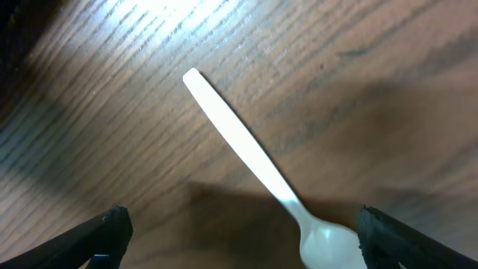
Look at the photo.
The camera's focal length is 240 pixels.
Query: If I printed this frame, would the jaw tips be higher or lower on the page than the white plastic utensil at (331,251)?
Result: higher
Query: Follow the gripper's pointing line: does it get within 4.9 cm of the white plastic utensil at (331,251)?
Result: no
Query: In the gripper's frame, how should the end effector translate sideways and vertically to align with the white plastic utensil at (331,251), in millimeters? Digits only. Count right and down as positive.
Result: 55, 53
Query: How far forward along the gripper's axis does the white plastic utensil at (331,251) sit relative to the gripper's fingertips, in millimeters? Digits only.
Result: 28
